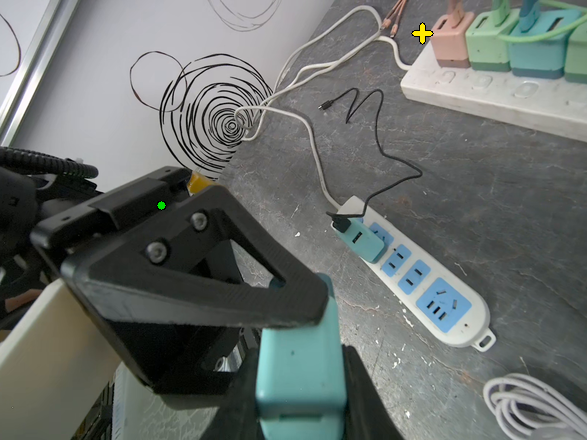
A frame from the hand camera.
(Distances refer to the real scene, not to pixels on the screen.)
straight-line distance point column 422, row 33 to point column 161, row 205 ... 18 inches.
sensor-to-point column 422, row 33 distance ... 15 inches.
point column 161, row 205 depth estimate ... 5 inches.
